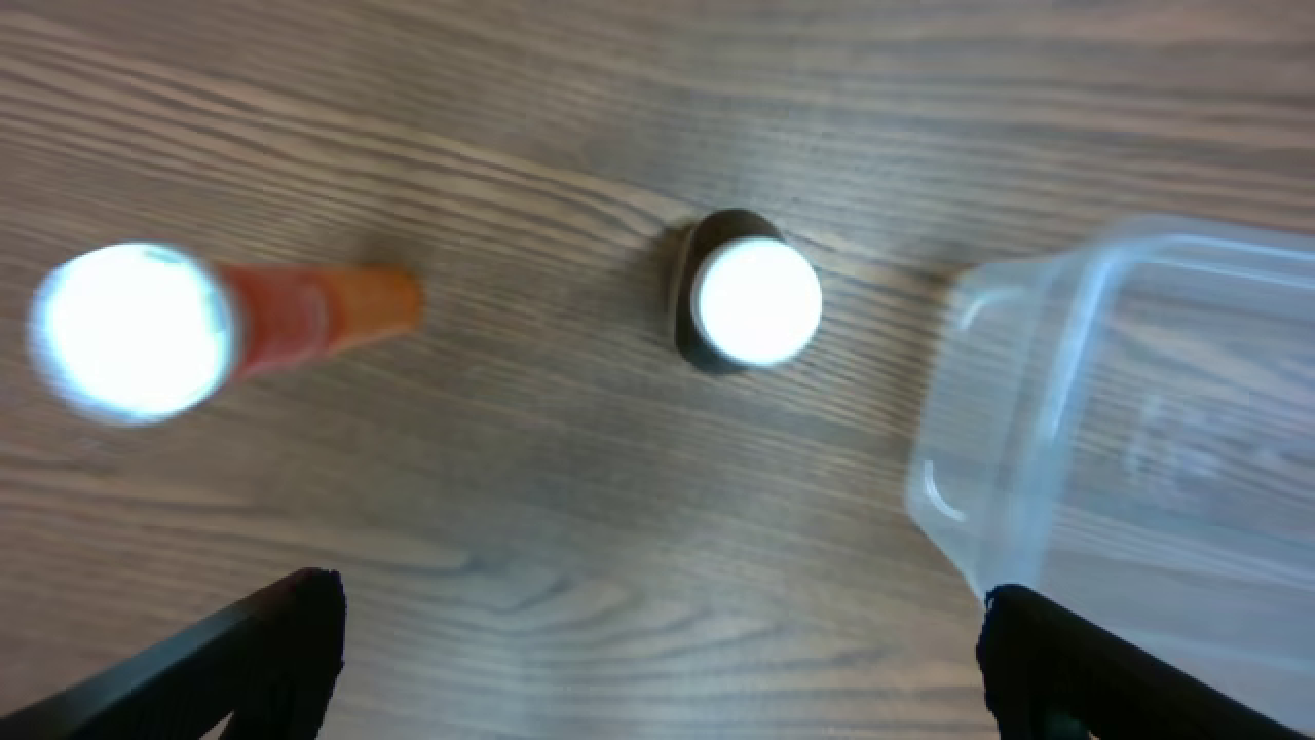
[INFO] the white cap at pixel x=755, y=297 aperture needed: 3.0 centimetres
